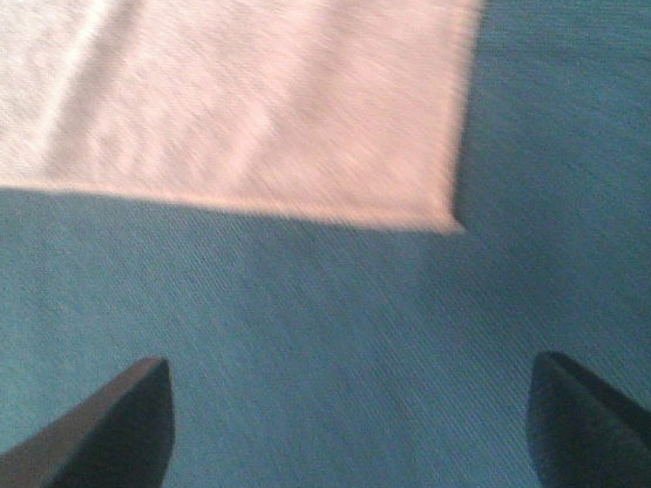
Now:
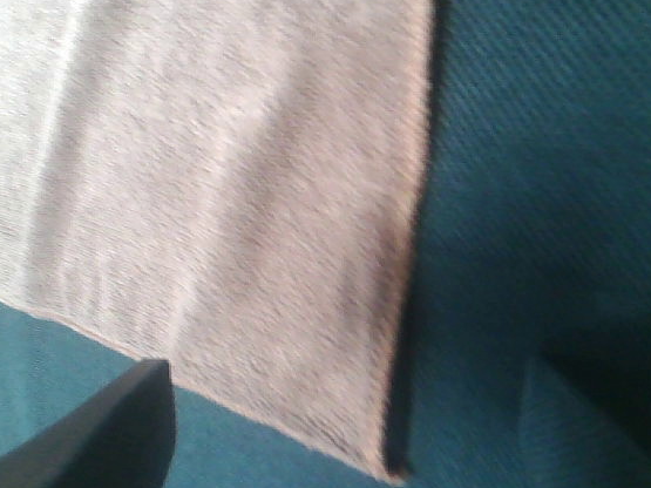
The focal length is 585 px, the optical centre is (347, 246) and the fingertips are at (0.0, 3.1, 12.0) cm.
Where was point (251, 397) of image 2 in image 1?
[324, 193]
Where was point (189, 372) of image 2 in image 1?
[258, 190]
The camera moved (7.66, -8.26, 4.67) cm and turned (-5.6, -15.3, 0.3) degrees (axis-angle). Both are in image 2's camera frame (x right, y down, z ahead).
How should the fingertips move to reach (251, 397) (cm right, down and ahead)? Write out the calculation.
Same point in image 1: (324, 193)
Lens distortion: small
With the camera's turn undone = (324, 193) rotated by (5.6, 15.3, -0.3) degrees = (483, 132)
Shift in y = 132 - 397 = -265 px
Pixels from centre = 132 - 246 = -114 px
Depth = (focal length · move down - pixels from centre · move ahead) / shift = (585 · (-8.26) - (-114) · 4.67) / (-265) = (-4832.1 - (-532.38)) / (-265) = -4299.72 / (-265) = 16.2 cm
Right of the camera = (x - centre x) · depth / focal length = (251 - 347) · 16.2 / 585 = -2.7 cm
Down from the camera = (y - centre y) · depth / focal length = (397 - 246) · 16.2 / 585 = 4.2 cm
From the fingertips = (right, down, depth) - fingertips = (-2.7, 4.2, 16.2) - (0.0, 3.1, 12.0) = (-2.7, 1.1, 4.2) cm
Between the fingers? no
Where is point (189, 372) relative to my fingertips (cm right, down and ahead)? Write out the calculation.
Same point in image 1: (258, 190)
Lens distortion: small
With the camera's turn undone = (258, 190) rotated by (5.6, 15.3, -0.3) degrees = (415, 132)
Shift in y = 132 - 372 = -240 px
Pixels from centre = 132 - 246 = -114 px
Depth = (focal length · move down - pixels from centre · move ahead) / shift = (585 · (-8.26) - (-114) · 4.67) / (-240) = (-4832.1 - (-532.38)) / (-240) = -4299.72 / (-240) = 17.9 cm
Right of the camera = (x - centre x) · depth / focal length = (189 - 347) · 17.9 / 585 = -4.8 cm
Down from the camera = (y - centre y) · depth / focal length = (372 - 246) · 17.9 / 585 = 3.9 cm
From the fingertips = (right, down, depth) - fingertips = (-4.8, 3.9, 17.9) - (0.0, 3.1, 12.0) = (-4.8, 0.8, 5.9) cm
Between the fingers? no
